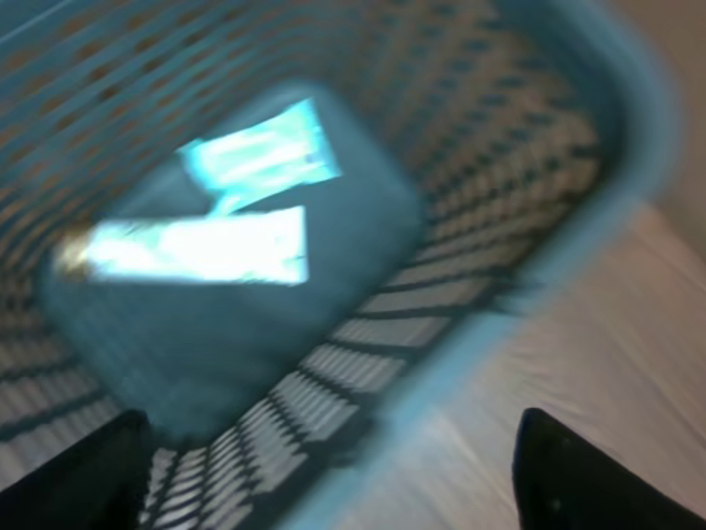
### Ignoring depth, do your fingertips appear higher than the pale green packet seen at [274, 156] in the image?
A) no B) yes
A

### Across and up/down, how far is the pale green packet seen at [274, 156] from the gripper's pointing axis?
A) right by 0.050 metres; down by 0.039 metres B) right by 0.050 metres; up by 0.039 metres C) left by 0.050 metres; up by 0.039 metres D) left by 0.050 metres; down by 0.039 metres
D

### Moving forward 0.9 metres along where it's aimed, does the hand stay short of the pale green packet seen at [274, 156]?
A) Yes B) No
B

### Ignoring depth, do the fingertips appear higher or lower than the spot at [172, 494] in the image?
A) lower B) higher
B

